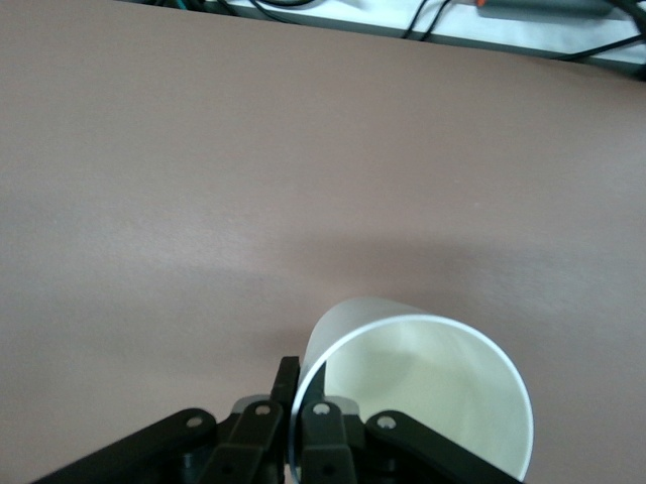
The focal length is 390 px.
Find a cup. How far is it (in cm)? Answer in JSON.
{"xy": [391, 355], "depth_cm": 20.3}
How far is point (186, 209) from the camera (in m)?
0.28
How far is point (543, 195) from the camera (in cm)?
28.5
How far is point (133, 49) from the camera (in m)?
0.28
